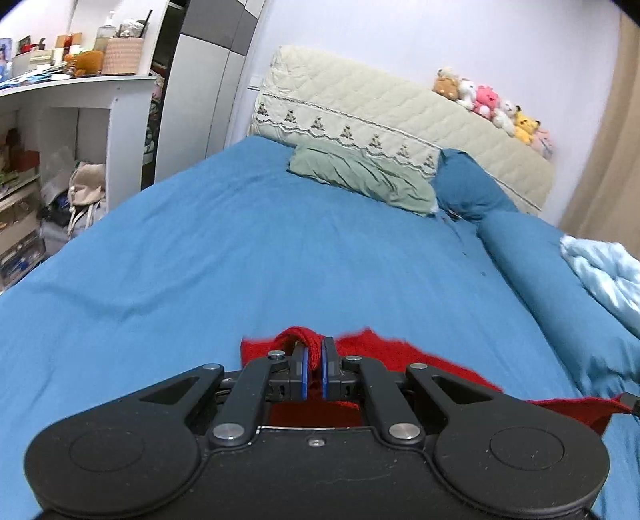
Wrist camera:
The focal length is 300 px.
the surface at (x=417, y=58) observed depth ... 1.3m
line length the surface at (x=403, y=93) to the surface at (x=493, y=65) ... 0.7m
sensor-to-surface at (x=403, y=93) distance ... 1.3m
